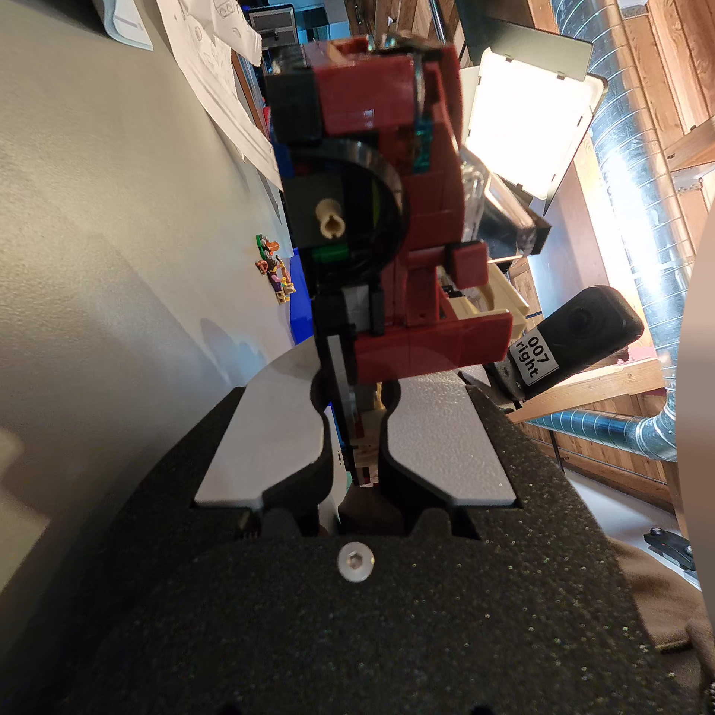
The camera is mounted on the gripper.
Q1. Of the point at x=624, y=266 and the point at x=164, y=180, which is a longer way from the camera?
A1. The point at x=624, y=266.

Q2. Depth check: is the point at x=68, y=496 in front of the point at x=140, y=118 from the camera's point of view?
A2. Yes.

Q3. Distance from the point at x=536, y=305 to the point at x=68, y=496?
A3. 450.2 cm.

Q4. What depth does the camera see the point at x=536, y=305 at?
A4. 384.0 cm.

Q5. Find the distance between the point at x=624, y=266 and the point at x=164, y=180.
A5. 271.3 cm.

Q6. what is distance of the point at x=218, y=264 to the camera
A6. 19.4 cm.

